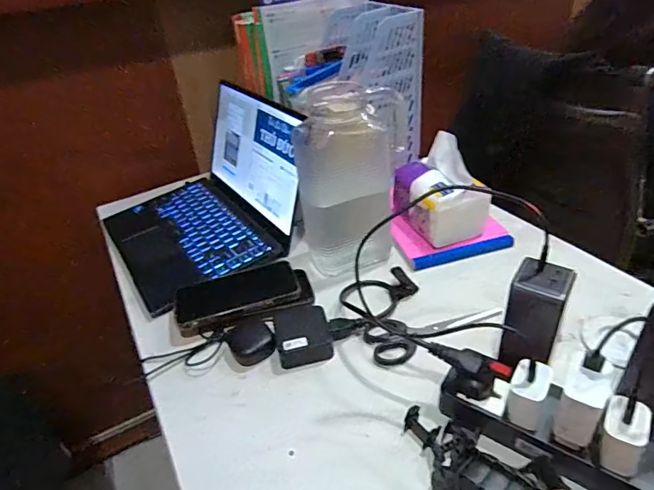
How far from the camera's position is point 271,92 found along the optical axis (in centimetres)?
82.1

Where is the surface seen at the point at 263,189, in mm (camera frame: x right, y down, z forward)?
(-109, -95, 761)

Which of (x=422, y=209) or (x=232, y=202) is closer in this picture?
(x=422, y=209)

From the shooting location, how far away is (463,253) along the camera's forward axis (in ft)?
2.220

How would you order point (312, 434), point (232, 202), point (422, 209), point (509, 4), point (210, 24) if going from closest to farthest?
point (312, 434) < point (422, 209) < point (232, 202) < point (210, 24) < point (509, 4)

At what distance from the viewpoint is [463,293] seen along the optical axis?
2.007 feet

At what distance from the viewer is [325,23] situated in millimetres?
829

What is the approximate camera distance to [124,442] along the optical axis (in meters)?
1.266

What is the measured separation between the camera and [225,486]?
425 mm

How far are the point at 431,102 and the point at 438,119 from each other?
5.8 cm

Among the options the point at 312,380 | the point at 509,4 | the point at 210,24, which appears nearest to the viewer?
the point at 312,380

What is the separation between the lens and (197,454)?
17.82 inches

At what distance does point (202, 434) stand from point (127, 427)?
95.6cm

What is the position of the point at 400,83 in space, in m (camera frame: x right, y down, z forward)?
(0.128, -0.283, 0.769)

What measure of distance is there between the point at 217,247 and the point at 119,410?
2.640 ft

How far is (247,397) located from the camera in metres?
0.510

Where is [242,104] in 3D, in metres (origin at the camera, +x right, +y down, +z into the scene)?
(-0.154, -0.258, 0.801)

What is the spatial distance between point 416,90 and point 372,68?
102mm

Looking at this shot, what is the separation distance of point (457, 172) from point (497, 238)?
11.9 centimetres

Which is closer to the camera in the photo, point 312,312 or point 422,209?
point 312,312

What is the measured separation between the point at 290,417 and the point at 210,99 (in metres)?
0.779

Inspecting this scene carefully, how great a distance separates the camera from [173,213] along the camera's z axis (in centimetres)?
85.6

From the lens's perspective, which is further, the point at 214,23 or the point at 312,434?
the point at 214,23
